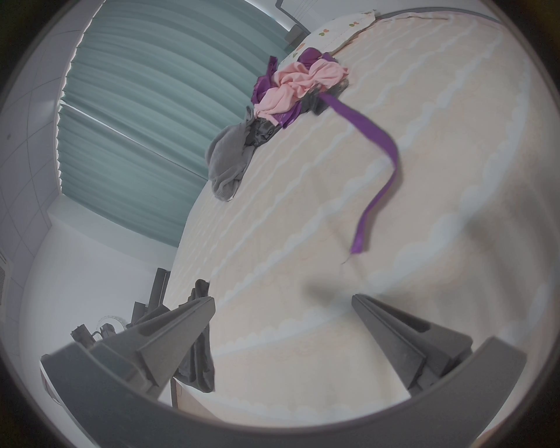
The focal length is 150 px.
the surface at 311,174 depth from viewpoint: 18 centimetres
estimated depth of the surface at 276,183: 24 centimetres
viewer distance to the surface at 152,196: 166 centimetres
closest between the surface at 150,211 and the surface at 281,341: the surface at 281,341
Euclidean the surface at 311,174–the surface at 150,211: 255 centimetres
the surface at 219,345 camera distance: 18 centimetres
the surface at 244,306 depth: 18 centimetres
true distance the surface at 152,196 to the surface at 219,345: 227 centimetres
